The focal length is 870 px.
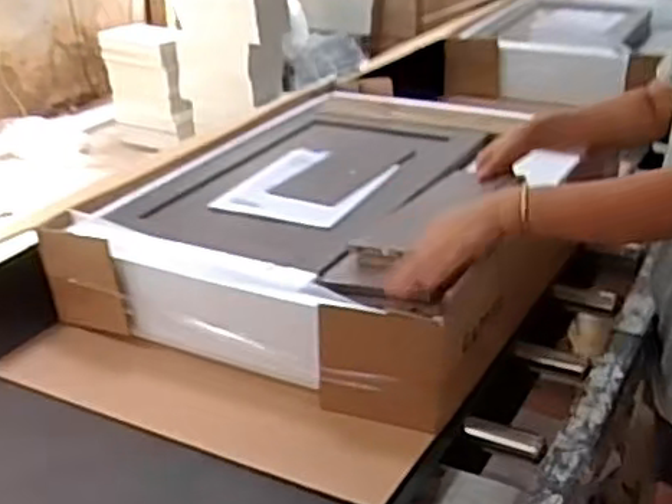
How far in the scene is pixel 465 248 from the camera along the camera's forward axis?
0.993 meters

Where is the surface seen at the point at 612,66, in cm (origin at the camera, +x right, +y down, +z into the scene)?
(62.1, -41.2, 203.3)

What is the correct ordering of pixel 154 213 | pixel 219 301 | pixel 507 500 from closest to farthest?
pixel 507 500, pixel 219 301, pixel 154 213

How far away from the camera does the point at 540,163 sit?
1.304 meters

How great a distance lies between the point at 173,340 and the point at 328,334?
260mm

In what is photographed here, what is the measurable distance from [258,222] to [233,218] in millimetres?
39

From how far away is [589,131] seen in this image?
138.5 centimetres

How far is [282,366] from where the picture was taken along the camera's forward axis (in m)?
1.109

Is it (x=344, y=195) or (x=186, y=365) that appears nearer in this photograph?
(x=186, y=365)

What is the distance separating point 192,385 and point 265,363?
0.102 meters

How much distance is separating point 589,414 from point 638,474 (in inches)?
32.82

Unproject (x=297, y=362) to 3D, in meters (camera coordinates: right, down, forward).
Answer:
(-0.049, 0.138, 1.080)

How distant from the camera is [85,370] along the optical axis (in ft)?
3.803

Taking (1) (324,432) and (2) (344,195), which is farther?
(2) (344,195)

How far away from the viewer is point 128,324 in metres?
1.194

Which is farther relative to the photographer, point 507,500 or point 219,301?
point 219,301

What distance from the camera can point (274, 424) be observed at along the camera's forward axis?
3.402 feet

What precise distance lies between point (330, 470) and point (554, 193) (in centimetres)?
39.2

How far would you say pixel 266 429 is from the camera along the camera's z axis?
1.025 m

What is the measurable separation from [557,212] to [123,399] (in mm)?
579

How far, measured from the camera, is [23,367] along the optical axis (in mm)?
1165

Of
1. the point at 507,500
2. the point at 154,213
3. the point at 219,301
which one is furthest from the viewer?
the point at 154,213

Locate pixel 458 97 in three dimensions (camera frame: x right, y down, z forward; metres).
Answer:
(0.303, -0.381, 2.229)
